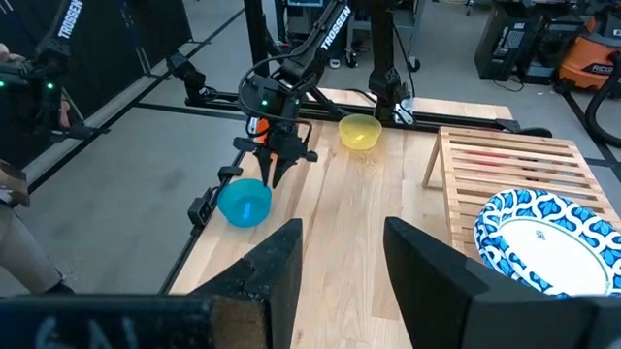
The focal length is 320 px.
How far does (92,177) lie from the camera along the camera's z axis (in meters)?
1.915

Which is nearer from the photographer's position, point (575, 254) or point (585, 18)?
point (575, 254)

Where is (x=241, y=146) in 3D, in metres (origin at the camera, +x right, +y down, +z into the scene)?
(-0.140, -0.057, 0.624)

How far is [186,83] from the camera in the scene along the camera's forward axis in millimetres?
946

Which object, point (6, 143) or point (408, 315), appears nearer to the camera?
point (408, 315)

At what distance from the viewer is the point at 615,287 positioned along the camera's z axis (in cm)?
36.5

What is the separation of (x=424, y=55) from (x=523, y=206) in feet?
9.732

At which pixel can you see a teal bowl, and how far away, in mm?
(243, 203), 703 mm

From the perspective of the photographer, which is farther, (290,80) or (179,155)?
(179,155)

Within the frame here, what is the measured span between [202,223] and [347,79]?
2315 millimetres

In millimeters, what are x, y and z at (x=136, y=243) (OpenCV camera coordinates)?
(-893, 348, 1582)

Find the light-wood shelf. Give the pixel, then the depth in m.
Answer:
[513,159], 0.569 m

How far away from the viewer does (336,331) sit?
1.692ft

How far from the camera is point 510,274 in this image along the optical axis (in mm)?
352

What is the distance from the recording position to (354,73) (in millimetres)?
2778

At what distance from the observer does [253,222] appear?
66.5 cm

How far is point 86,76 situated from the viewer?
2.281 meters

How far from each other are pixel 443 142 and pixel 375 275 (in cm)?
28.7

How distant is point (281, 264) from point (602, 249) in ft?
1.652

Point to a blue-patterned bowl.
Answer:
[543,237]
